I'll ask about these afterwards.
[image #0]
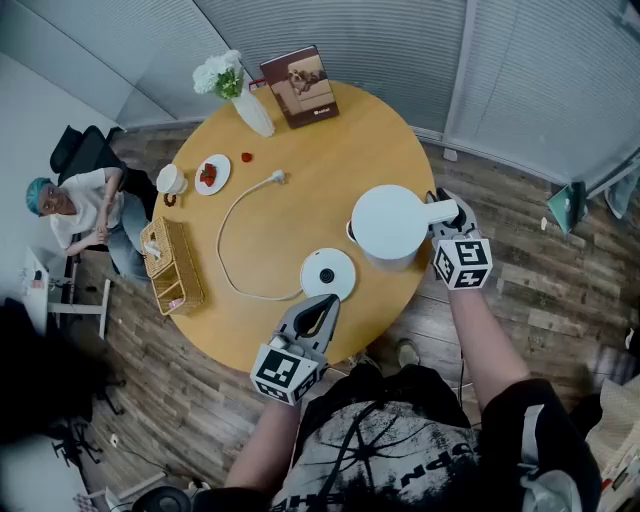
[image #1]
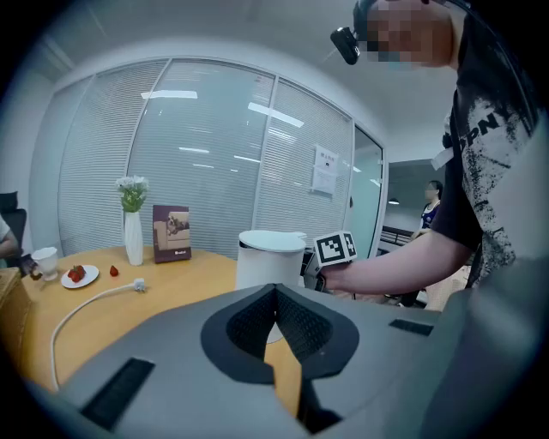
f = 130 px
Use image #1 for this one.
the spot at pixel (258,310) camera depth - 0.075m
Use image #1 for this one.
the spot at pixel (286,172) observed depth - 1.114m
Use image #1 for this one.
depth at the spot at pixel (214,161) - 0.894m
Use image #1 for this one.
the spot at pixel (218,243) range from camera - 1.001m
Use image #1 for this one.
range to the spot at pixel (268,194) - 1.089m
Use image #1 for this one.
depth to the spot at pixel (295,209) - 1.203m
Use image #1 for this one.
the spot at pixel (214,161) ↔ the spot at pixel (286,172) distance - 0.604m
